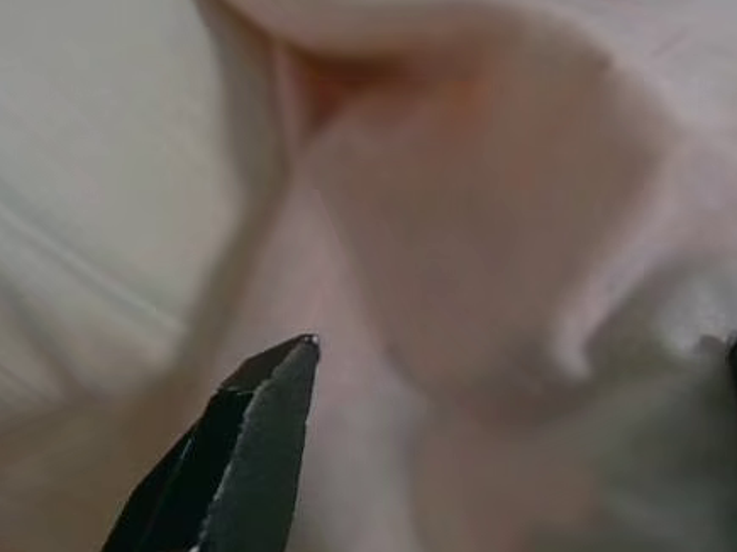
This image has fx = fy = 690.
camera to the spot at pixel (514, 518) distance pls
around 10.3 centimeters

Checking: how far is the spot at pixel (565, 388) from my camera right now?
around 10.9 centimeters

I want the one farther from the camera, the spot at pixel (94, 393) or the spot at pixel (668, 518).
the spot at pixel (94, 393)

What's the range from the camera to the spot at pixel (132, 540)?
around 7.0 centimeters

